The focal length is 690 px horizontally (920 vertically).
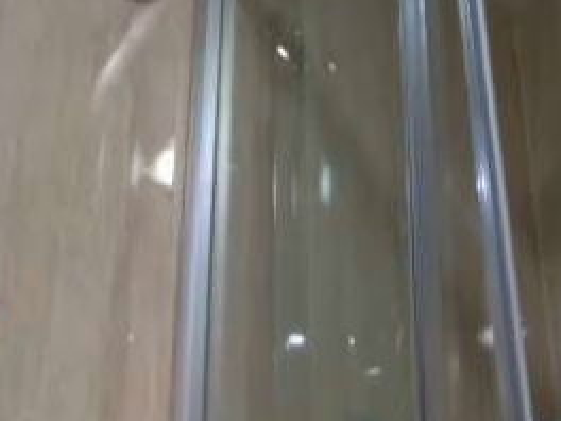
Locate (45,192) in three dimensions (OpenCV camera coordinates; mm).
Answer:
(-272, -13, 831)

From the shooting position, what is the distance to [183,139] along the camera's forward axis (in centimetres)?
97.5

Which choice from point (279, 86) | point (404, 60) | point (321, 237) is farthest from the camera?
point (279, 86)

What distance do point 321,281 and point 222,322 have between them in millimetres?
162

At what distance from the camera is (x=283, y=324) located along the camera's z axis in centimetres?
78.9

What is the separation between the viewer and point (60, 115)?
876mm

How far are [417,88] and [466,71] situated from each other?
4.5 centimetres

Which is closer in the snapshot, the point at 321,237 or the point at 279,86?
the point at 321,237

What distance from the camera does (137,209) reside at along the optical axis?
894 millimetres

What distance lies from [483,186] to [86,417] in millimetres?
472

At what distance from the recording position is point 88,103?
904mm

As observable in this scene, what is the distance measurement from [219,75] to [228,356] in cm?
32.8

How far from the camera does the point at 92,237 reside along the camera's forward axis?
33.30 inches

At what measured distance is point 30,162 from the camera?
0.83 metres

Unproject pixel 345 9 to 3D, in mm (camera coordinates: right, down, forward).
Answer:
(79, -178, 847)

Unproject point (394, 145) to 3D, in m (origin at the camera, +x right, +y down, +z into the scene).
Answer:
(0.114, -0.048, 0.697)

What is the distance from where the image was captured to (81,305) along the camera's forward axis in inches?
31.97

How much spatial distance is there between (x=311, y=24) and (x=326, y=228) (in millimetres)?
248

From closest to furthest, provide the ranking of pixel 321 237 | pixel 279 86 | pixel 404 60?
1. pixel 404 60
2. pixel 321 237
3. pixel 279 86

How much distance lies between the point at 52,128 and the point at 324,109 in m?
0.33

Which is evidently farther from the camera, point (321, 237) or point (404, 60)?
point (321, 237)

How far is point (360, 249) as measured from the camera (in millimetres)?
704
